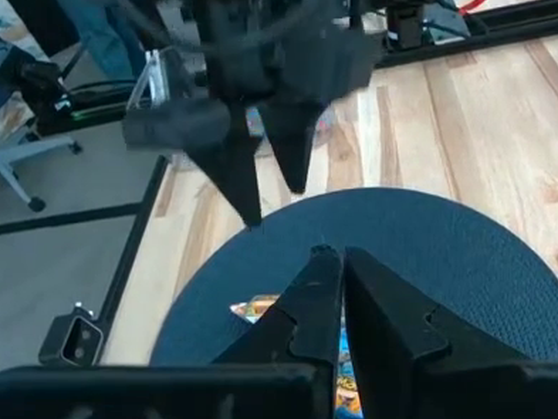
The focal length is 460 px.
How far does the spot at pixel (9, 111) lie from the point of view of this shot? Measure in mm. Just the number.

2538

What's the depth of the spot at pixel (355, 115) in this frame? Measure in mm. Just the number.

619

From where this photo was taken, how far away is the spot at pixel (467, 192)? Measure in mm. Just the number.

480

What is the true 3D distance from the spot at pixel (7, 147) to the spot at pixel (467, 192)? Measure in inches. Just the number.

93.6

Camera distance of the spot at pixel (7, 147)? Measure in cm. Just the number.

229.4

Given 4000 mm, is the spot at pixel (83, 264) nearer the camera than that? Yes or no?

yes

